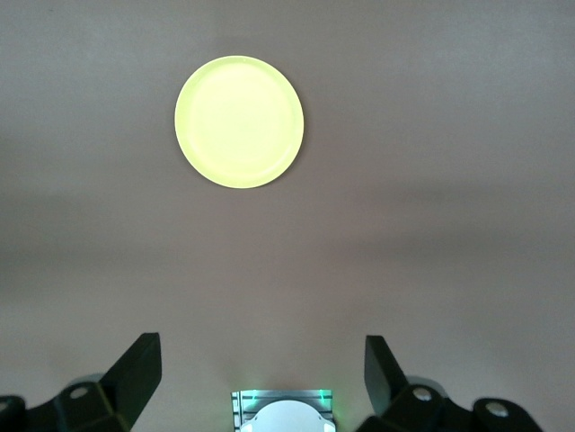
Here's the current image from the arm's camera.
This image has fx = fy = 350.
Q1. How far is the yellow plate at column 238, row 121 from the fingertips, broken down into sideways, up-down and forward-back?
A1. 0.061 meters to the left, then 0.159 meters up, then 0.367 meters forward

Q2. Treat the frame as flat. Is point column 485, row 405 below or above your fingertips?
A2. below

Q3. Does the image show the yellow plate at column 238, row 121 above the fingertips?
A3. yes

